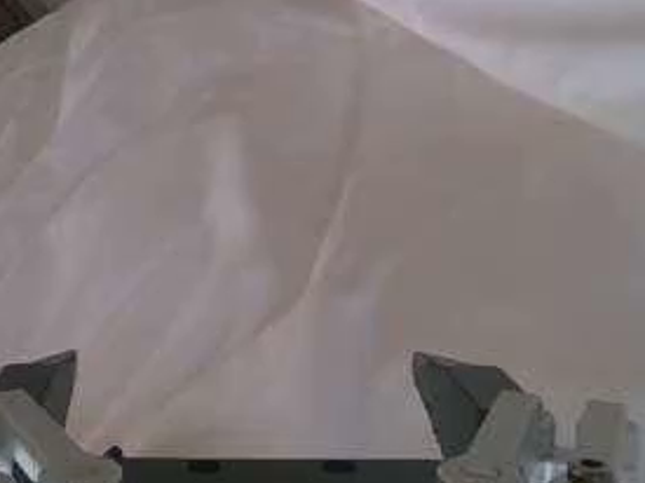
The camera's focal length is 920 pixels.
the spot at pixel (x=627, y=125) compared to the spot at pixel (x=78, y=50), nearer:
The spot at pixel (x=627, y=125).
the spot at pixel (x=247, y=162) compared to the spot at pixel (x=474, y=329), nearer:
The spot at pixel (x=474, y=329).
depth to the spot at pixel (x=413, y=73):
504 millimeters.
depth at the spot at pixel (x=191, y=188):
519 millimeters.
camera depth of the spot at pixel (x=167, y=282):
454 millimeters.
